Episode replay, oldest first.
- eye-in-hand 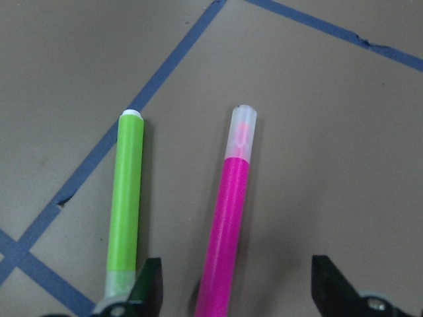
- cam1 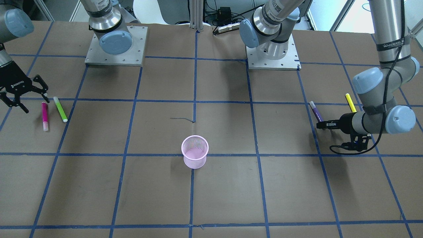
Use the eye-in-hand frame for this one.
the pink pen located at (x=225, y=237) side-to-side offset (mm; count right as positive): -5
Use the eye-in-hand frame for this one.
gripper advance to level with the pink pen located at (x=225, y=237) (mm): 8
